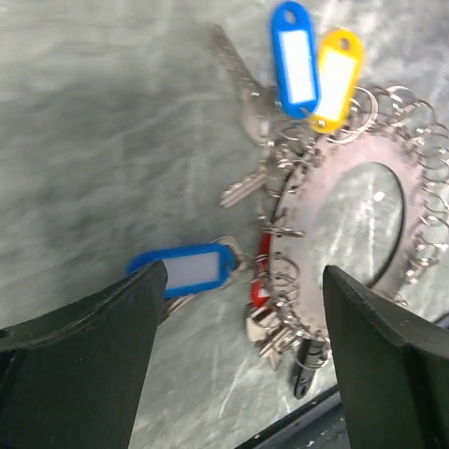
Is the Euclidean distance from the gripper fingertips to the blue tag @ [292, 35] at most 60 millimeters? Write 1 for yes and 0 for no. 0
keeping the gripper still, which horizontal direction in the frame should the yellow tag @ [342, 49] go to line up with it? left
If we drive the gripper forward 60 millimeters, do the fingertips go past the point where they'd be even with the yellow tag @ [342, 49]? Write 1 for yes and 0 for no. 0
